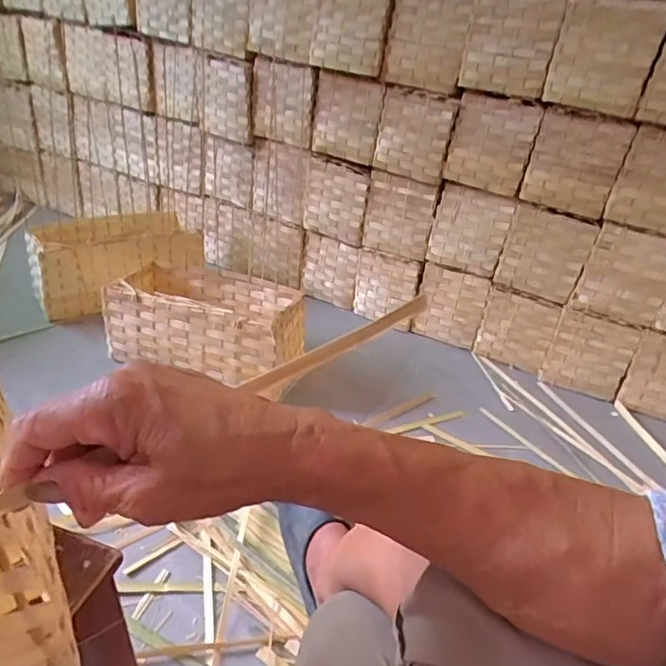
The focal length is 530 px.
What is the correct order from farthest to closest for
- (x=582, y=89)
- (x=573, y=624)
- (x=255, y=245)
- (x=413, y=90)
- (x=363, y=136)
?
(x=255, y=245), (x=363, y=136), (x=413, y=90), (x=582, y=89), (x=573, y=624)

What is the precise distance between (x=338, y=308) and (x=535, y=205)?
0.622 meters

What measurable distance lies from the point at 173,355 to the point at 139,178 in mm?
880

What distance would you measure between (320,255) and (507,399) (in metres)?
0.680

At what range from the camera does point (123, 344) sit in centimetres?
123.6

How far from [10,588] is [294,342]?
3.083 feet

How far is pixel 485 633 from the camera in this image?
0.251 metres

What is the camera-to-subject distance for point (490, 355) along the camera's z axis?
1410 millimetres

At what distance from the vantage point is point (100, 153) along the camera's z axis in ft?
5.973

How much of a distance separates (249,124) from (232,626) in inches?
53.24

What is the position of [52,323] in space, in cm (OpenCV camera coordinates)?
(-75.3, -2.6, 141.2)

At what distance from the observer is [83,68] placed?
1820mm

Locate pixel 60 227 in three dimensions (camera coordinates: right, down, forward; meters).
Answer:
(-0.778, -0.301, 1.504)

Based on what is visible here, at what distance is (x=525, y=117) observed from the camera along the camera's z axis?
1131 millimetres

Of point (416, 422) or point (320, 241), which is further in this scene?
point (320, 241)

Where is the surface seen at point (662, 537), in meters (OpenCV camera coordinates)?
(0.148, 0.092, 0.237)

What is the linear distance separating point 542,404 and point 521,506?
1.150 metres

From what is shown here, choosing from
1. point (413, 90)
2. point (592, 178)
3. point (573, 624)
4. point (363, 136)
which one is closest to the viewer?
point (573, 624)

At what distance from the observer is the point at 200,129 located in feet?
5.448

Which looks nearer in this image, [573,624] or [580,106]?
[573,624]

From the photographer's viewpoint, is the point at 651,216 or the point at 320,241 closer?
the point at 651,216

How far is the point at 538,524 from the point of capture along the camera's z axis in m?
0.242

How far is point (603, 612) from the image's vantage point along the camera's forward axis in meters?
0.234
